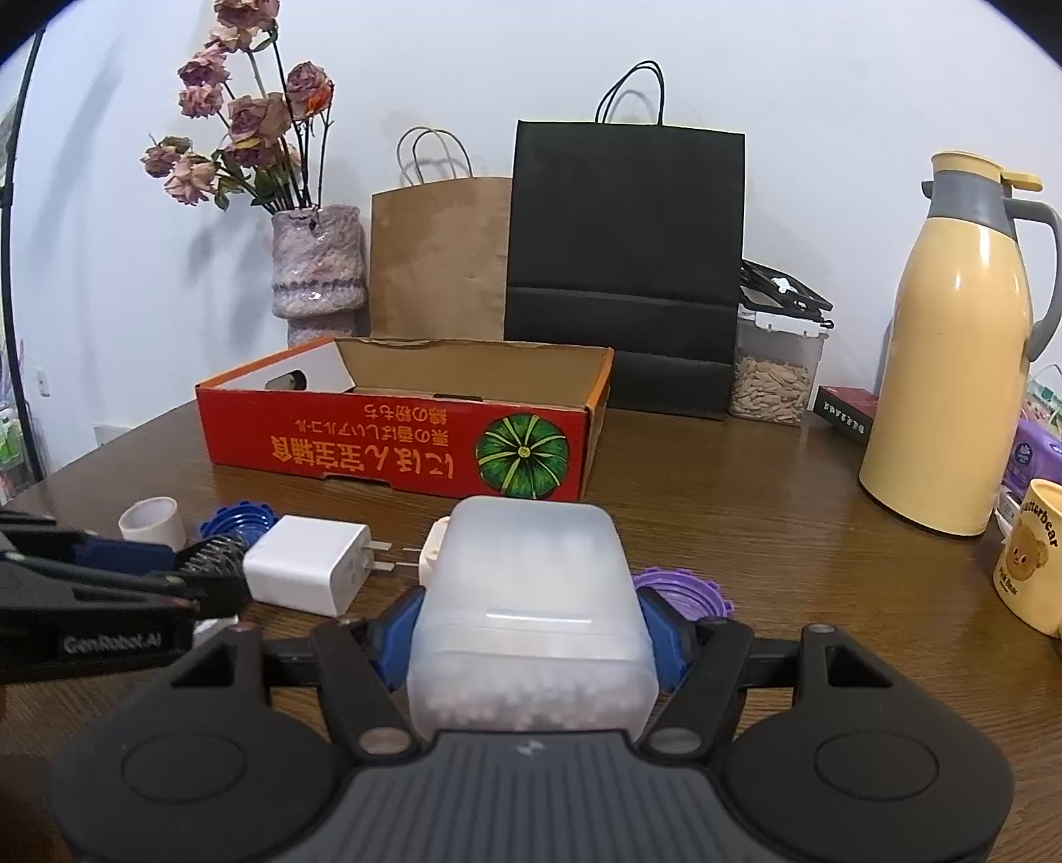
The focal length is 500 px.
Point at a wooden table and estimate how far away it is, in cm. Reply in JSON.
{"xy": [762, 504], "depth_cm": 33.8}
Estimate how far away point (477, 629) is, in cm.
10.5
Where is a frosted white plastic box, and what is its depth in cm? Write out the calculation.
Pixel: (531, 610)
Edges: (417, 616), (644, 620)
Size in pixels = sqrt((644 - 417)**2 + (620 - 616)**2) = 227 px
Physical size ~ 5.4 cm
Depth = focal length * physical size / size in pixels = 500 * 5.4 / 227 = 11.9 cm
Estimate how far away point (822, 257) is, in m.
0.51
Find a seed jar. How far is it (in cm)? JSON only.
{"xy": [773, 378], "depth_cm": 49.5}
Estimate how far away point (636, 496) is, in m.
0.34
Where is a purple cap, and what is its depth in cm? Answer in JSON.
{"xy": [690, 590], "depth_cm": 21.2}
